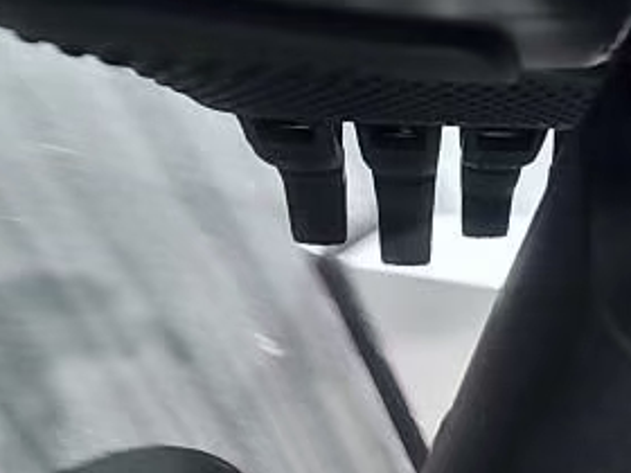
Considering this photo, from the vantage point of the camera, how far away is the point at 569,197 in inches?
2.70

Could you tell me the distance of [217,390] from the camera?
2.395 ft

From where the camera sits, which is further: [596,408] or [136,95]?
[136,95]

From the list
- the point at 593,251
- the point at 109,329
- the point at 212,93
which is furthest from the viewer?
the point at 109,329

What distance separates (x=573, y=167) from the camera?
0.225 feet

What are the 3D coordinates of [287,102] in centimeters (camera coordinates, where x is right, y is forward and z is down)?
(-0.3, 8.9, -1.7)

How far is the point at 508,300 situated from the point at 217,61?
0.041 metres

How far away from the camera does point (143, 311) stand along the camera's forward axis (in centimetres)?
69.6

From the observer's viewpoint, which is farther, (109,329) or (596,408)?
(109,329)

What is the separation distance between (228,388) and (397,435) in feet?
0.733

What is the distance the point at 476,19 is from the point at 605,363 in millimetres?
36

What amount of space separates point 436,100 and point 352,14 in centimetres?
1.9

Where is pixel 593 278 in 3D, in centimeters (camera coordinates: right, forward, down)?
(2.7, 6.4, 0.4)

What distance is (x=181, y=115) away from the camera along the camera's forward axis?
0.709 meters

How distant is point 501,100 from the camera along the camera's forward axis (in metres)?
0.074

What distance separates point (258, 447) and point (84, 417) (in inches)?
6.66

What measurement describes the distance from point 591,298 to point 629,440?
16 millimetres

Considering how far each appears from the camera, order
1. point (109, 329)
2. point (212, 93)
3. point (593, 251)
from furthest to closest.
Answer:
1. point (109, 329)
2. point (212, 93)
3. point (593, 251)

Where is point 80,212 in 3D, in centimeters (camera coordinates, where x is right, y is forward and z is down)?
(-19.8, 67.1, -2.0)

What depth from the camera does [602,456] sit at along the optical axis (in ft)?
0.223

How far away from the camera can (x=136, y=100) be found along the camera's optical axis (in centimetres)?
69.1

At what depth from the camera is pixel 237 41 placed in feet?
0.225
